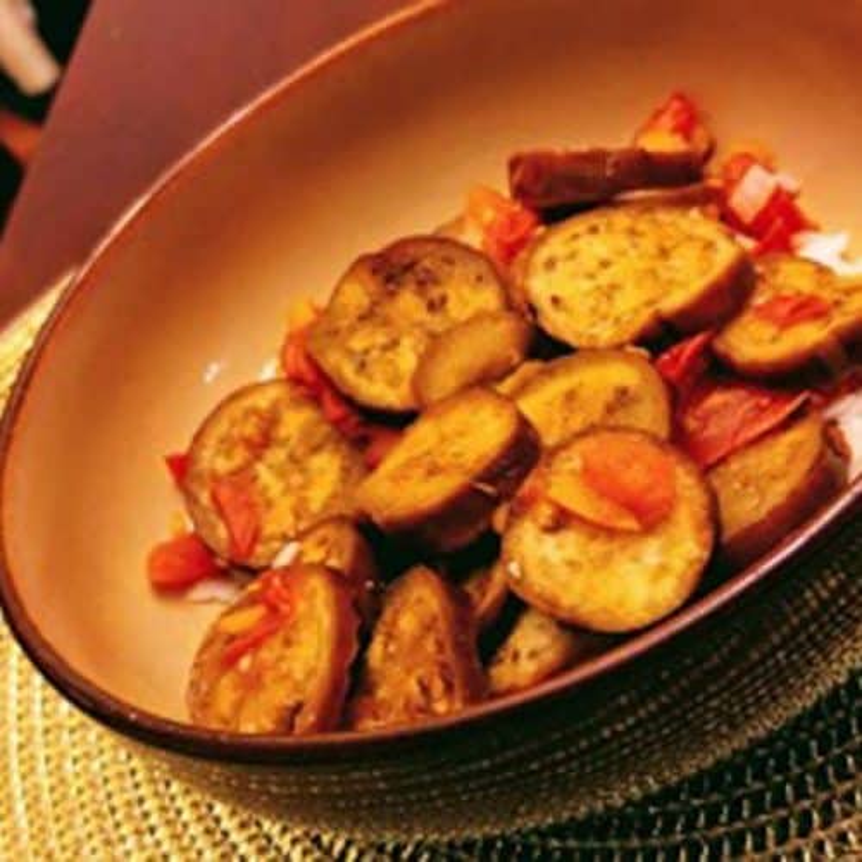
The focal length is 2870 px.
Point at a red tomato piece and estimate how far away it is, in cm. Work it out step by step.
Location: (731, 418)
Edge pixels: (681, 433), (807, 393)
Span in the image = √((807 - 681)² + (433 - 393)²) = 132 px
True span ≈ 2.4 cm
Distance from the camera = focal length · true span / span in the image = 2870 · 2.4 / 132 = 52.2 cm
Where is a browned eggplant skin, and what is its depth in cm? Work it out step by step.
Location: (595, 174)
Edge pixels: (509, 181), (702, 164)
Span in the image = √((702 - 509)² + (181 - 164)²) = 194 px
True span ≈ 3.9 cm
Distance from the camera = focal length · true span / span in the image = 2870 · 3.9 / 194 = 57.7 cm
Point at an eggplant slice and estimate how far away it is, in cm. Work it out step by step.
Location: (633, 274)
Edge pixels: (521, 285), (750, 266)
Span in the image = √((750 - 521)² + (285 - 266)²) = 230 px
True span ≈ 4.5 cm
Distance from the camera = focal length · true span / span in the image = 2870 · 4.5 / 230 = 56.2 cm
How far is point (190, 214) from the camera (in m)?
0.623
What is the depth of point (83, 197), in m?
0.753
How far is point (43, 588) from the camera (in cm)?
55.8
